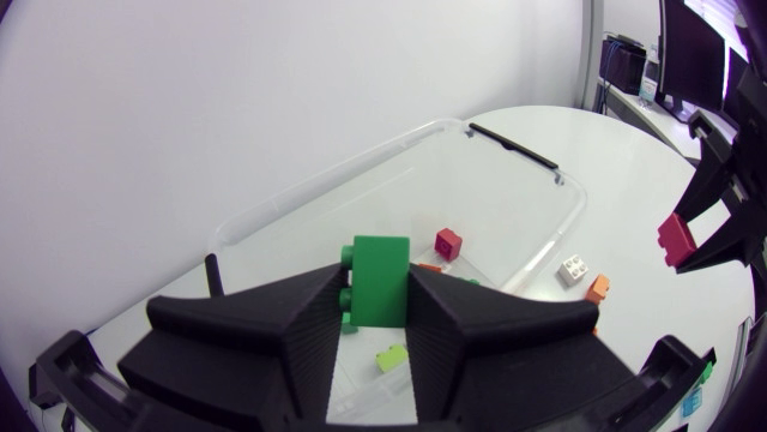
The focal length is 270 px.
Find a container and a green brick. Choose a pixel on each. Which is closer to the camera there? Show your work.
Container: pixel (361, 160), depth ≈ 26.0 cm
Green brick: pixel (378, 279), depth ≈ 9.4 cm
Comparison: 9.4 < 26.0
Closer to the camera: green brick
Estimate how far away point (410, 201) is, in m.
0.315
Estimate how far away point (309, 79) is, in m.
0.411
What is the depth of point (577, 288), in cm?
27.3
